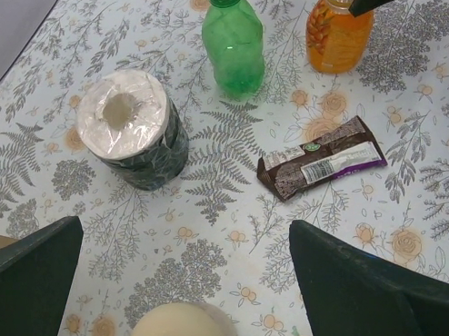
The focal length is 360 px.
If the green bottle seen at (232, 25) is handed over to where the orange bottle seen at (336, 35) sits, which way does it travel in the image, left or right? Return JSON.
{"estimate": "right"}
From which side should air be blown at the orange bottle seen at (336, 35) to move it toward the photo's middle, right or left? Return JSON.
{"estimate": "right"}
